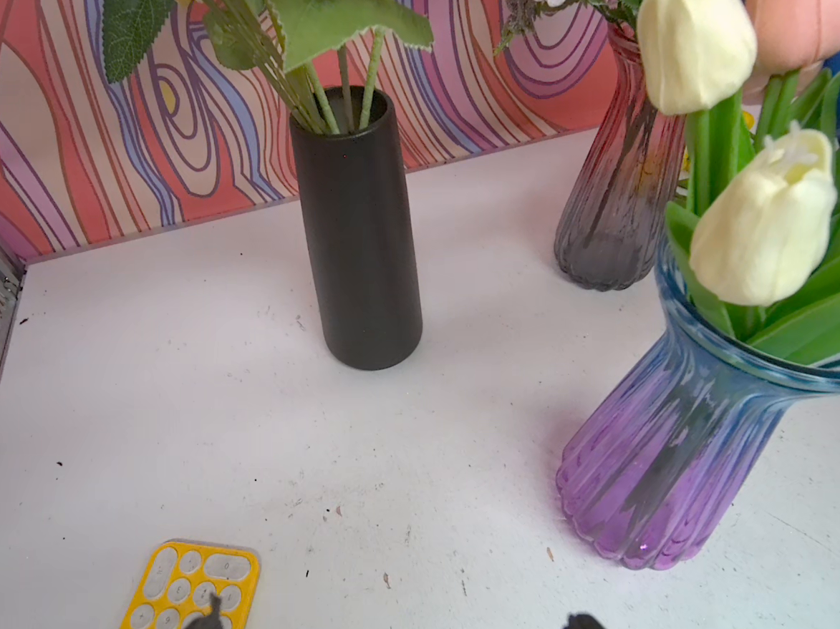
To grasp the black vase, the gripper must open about 7.9 cm.
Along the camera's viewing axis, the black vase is 31.3 cm out.
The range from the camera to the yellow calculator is 35.9 cm.
